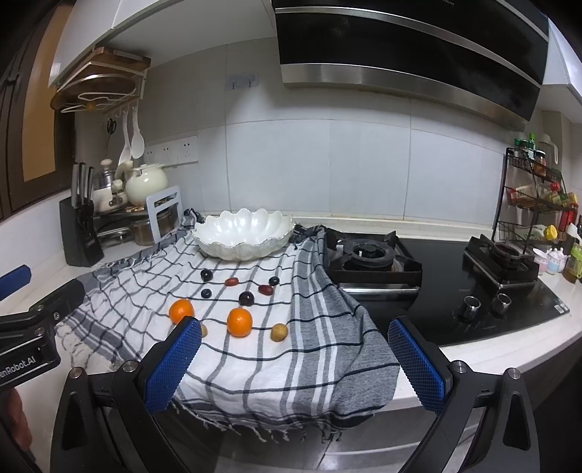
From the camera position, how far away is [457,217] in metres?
0.678

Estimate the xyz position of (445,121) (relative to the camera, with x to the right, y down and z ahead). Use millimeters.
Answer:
(508, -391, 560)

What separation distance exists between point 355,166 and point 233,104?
437 mm

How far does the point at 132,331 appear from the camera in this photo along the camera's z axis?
305 mm

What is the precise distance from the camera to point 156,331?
314mm

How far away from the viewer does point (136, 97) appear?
0.537 metres

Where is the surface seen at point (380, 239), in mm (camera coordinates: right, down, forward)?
(229, 5, 553)

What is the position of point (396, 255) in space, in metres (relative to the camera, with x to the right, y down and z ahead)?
(0.221, 0.039, 0.441)

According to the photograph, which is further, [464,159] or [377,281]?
[464,159]

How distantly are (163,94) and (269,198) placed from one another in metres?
0.577

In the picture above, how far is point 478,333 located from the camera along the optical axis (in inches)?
10.86

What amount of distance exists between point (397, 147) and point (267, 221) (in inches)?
18.92

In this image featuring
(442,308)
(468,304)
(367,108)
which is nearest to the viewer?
(468,304)

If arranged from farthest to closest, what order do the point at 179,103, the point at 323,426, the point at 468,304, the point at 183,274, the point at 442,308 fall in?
the point at 179,103
the point at 183,274
the point at 442,308
the point at 468,304
the point at 323,426

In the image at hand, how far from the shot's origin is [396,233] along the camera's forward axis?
2.347 ft

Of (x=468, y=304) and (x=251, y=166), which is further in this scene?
(x=251, y=166)

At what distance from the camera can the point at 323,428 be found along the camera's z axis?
23.8 centimetres

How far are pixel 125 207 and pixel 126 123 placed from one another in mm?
302

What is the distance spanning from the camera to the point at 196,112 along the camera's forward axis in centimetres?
64.9

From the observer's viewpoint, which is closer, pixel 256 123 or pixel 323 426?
pixel 323 426

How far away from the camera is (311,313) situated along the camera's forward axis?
363mm

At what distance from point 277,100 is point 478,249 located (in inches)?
29.26

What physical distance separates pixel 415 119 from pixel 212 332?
783mm
